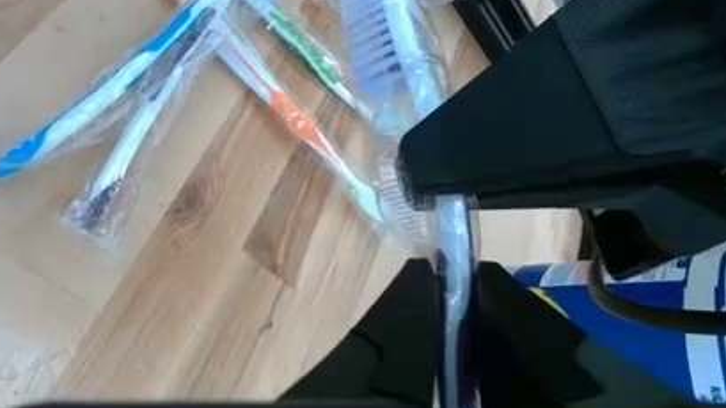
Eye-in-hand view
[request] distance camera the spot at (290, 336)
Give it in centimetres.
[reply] 31.5 centimetres
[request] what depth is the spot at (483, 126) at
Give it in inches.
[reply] 4.1 inches
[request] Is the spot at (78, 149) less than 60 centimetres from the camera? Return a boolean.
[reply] True
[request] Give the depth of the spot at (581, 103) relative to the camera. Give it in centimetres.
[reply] 10.0 centimetres
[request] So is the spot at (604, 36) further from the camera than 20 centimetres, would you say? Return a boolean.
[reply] False
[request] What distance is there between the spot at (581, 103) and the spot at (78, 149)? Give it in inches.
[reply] 8.5 inches
